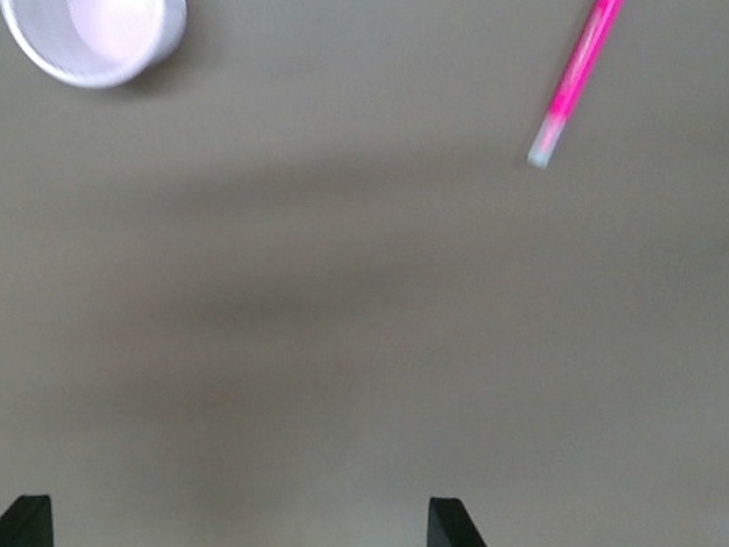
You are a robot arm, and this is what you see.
does the gripper need to shift right to line up with the pink marker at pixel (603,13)
True or false?
true

What's the z-distance of the pink marker from the camera? Round it.
Estimated at 42 cm.

